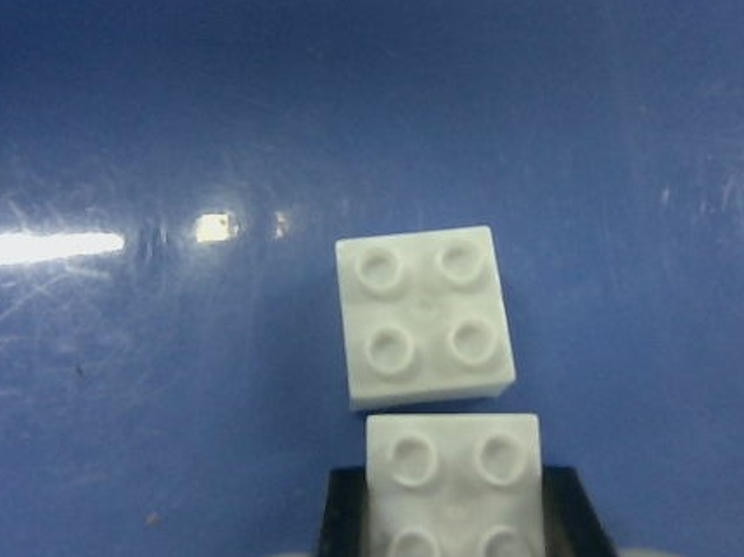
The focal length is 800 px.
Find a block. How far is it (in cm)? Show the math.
Position in the image: (452, 480)
Opposite edges: (371, 509), (540, 509)
Size in the image = 540 - 371 = 169 px
Physical size ≈ 3.0 cm
Distance = focal length * physical size / size in the image = 800 * 3.0 / 169 = 14.2 cm
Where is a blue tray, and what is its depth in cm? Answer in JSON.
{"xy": [156, 56], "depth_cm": 19.5}
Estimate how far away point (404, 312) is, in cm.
15.5
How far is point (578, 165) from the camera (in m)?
0.192
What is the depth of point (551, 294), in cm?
18.0
